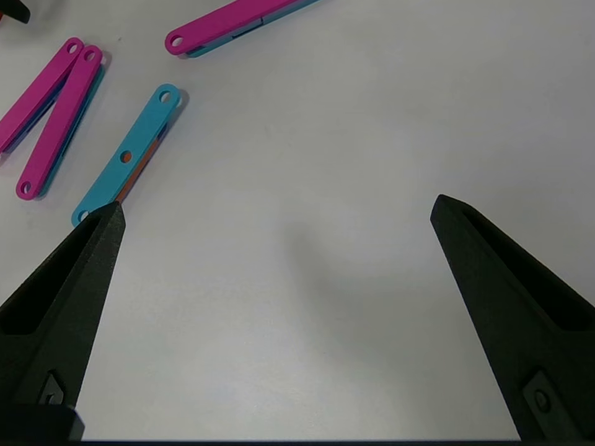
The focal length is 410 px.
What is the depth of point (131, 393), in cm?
24.9
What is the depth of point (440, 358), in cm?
20.7
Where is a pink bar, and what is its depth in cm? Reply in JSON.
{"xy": [74, 91], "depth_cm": 30.4}
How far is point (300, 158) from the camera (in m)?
0.25
